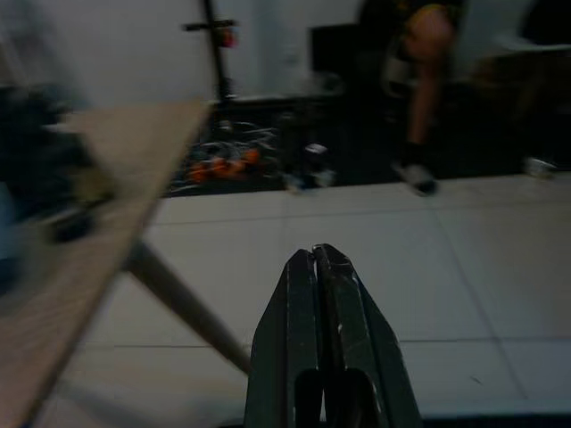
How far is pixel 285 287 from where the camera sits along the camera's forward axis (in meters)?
0.085

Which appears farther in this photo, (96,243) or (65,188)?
(65,188)

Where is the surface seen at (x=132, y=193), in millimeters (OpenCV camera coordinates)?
(-130, -17, 312)

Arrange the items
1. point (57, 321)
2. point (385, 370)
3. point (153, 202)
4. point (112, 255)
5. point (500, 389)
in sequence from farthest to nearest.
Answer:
point (500, 389)
point (153, 202)
point (112, 255)
point (57, 321)
point (385, 370)

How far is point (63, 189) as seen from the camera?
31.8 cm

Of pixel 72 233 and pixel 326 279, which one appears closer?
pixel 326 279

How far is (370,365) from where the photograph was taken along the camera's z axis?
0.212ft

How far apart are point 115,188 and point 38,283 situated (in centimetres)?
10.3

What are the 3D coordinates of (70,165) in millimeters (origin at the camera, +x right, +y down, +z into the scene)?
(-197, -44, 338)

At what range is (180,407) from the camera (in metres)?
0.878

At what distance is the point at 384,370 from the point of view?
0.214 ft

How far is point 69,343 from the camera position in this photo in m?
0.208

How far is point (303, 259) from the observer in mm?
93

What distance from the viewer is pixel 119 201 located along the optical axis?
304mm

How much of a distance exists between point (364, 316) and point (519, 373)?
0.975m

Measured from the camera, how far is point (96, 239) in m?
0.271

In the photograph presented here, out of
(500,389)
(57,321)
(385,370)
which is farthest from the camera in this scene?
(500,389)

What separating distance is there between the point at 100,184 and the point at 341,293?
0.304m

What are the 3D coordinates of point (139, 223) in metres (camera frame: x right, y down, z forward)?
(-0.113, 0.008, 0.283)

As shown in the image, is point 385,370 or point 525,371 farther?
point 525,371

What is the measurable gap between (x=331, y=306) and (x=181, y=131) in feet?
1.194

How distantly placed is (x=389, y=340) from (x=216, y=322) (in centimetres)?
59.7

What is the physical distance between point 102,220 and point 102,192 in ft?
0.132
